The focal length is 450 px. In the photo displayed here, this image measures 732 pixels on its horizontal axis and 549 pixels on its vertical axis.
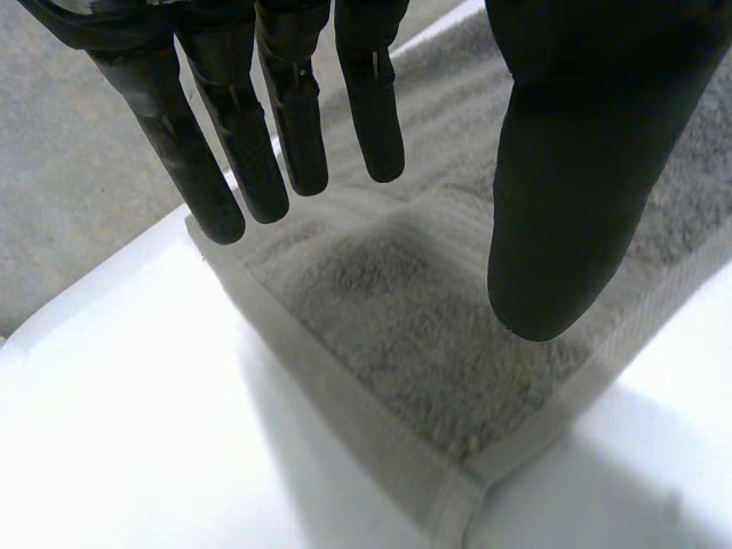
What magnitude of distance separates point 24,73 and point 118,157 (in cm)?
11.5

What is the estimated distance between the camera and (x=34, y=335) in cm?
45.3

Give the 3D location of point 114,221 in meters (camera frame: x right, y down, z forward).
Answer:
(-0.314, -0.071, 0.555)

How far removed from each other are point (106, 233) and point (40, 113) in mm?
146

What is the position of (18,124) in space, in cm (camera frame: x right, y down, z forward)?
(-38.0, -16.8, 48.5)

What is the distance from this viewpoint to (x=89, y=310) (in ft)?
1.312

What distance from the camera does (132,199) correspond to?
1.826 feet

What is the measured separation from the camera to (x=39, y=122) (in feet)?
1.616

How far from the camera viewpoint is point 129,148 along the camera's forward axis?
1.767ft

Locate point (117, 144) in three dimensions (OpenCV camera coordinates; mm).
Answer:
(-298, -160, 531)

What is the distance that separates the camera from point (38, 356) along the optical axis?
1.244 feet

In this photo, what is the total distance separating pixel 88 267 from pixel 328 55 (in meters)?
0.417

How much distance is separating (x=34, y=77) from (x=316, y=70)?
323 mm

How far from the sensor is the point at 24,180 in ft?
1.648

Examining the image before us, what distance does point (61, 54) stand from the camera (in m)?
0.483

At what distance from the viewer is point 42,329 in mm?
453
